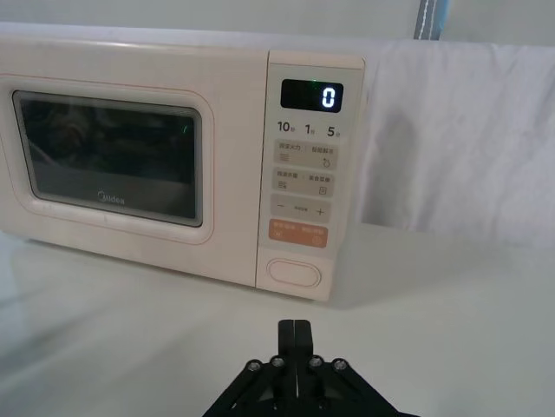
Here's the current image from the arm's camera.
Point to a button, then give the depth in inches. (x=295, y=271), 14 inches
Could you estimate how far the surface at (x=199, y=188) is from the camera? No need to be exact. 14 inches
